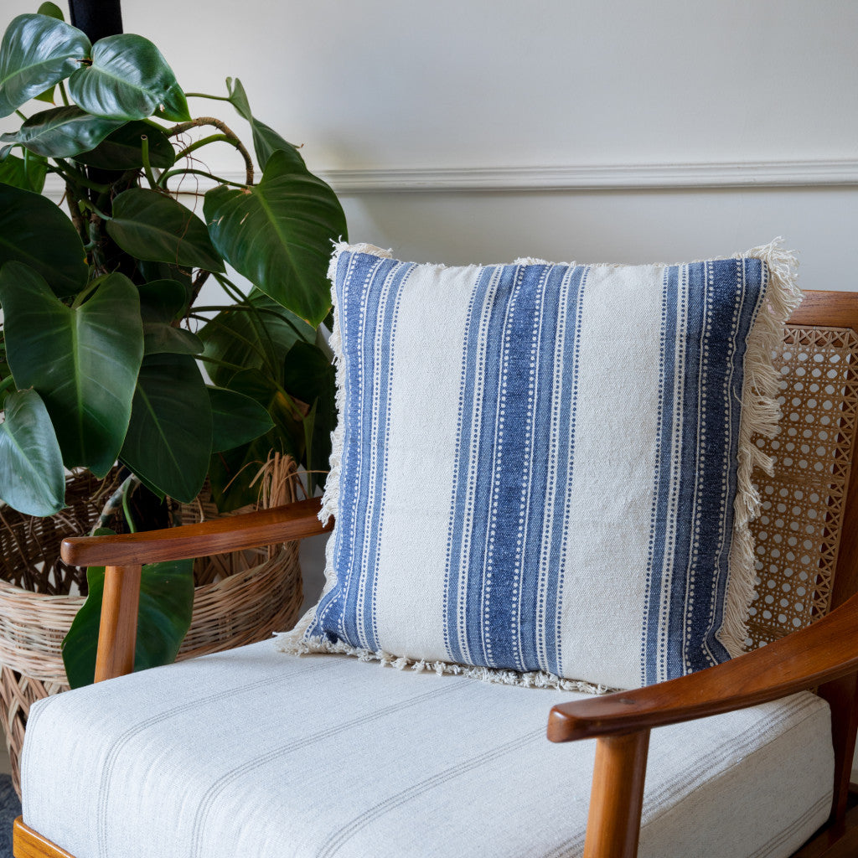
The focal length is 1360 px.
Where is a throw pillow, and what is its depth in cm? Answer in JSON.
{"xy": [549, 466], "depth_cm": 135.3}
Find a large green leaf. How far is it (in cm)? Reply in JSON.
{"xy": [281, 235], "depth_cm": 162.3}
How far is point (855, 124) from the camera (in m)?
1.599
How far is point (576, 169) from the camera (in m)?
1.793
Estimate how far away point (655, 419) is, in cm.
132.1
